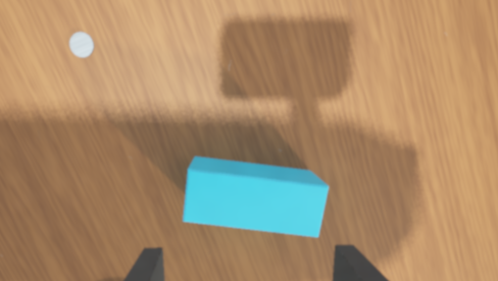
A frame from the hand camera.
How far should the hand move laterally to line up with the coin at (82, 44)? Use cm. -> 12.0 centimetres left
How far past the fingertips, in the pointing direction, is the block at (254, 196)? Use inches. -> 3.5 inches
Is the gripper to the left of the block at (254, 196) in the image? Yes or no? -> yes
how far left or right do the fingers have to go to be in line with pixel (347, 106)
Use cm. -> 9.0 centimetres right
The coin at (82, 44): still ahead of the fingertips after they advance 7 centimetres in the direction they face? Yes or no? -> yes
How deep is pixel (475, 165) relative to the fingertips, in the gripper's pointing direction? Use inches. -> 5.5 inches
